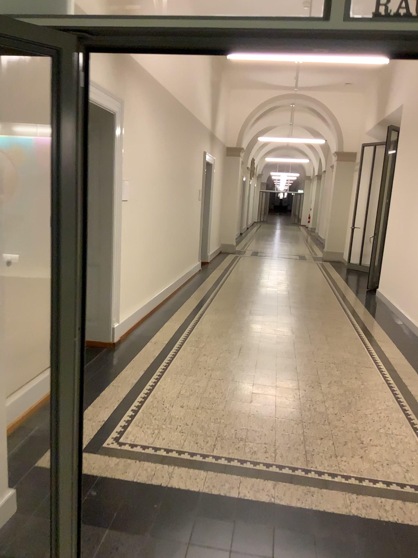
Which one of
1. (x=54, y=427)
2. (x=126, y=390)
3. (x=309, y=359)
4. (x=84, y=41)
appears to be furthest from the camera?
(x=309, y=359)

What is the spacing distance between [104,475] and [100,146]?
10.4 ft

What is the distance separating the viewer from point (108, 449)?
292 centimetres

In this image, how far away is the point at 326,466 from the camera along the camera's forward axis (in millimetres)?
2889

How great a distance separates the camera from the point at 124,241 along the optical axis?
15.7 feet

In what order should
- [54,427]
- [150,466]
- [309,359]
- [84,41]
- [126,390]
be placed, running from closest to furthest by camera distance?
[84,41] < [54,427] < [150,466] < [126,390] < [309,359]

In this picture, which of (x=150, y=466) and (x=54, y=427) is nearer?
(x=54, y=427)

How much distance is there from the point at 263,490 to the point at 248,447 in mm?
455

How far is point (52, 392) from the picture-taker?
5.25 feet

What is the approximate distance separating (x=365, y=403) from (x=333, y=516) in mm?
1556

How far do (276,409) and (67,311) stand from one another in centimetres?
242

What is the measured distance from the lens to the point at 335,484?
2.71 m

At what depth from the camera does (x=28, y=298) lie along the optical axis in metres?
1.54

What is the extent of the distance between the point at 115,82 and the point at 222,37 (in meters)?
3.26

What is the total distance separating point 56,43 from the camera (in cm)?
145

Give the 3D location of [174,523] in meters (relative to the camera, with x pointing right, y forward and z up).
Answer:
(-0.17, 2.31, -1.25)

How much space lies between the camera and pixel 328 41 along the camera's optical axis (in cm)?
141

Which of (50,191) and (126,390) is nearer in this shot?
(50,191)

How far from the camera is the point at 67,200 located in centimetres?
160

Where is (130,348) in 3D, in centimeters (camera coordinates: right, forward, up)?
(-80, 475, -78)

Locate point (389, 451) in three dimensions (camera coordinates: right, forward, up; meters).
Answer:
(1.23, 3.13, -1.21)

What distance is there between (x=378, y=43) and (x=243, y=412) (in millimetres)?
2789

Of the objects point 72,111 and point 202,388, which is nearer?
point 72,111
